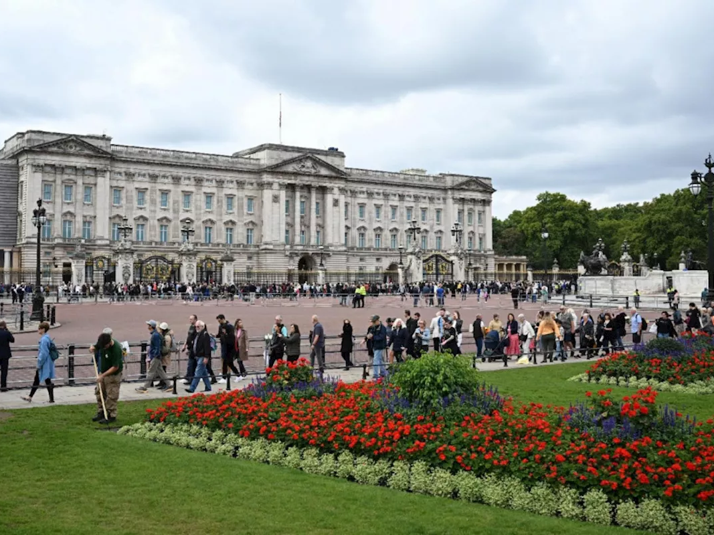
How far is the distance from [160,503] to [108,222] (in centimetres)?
7376

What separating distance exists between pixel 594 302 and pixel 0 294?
38207 millimetres

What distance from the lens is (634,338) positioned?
22637 mm

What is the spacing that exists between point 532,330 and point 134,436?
13491 millimetres

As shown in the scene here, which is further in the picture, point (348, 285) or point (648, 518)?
point (348, 285)

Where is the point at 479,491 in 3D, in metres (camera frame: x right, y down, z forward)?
(1.40, 2.57, 8.38)

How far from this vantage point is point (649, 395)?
922 cm

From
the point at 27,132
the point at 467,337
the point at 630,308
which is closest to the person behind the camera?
the point at 467,337

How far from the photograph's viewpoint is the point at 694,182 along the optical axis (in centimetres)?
2495

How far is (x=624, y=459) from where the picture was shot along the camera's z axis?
329 inches

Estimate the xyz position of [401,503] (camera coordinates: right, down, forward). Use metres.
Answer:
(0.50, 2.63, 8.14)

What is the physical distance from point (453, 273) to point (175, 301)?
2682 cm

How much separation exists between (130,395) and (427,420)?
299 inches

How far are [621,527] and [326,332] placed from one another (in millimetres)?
20125

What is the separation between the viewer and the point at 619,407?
367 inches

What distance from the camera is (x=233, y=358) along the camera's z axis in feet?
54.8

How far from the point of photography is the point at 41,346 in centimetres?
1425

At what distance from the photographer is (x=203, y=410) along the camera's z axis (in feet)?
38.8

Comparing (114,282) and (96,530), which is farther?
(114,282)

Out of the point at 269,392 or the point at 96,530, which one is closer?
the point at 96,530

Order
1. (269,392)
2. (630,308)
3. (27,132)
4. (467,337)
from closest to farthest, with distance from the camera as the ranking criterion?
(269,392), (467,337), (630,308), (27,132)

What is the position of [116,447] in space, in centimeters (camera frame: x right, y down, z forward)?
(-349, 260, 1056)

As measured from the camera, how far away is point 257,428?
35.6ft
